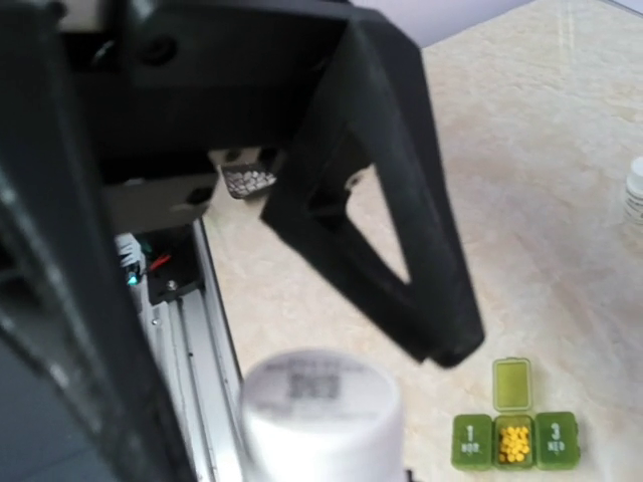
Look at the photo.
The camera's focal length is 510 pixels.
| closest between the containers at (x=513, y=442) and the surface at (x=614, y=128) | containers at (x=513, y=442) |
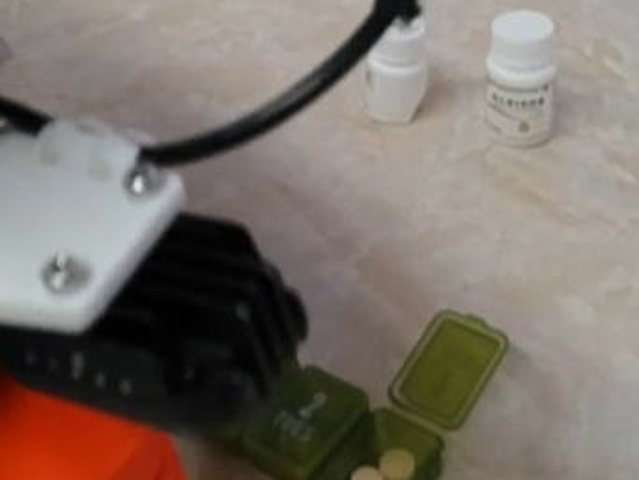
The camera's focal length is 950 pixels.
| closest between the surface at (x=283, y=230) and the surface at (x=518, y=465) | surface at (x=518, y=465) |
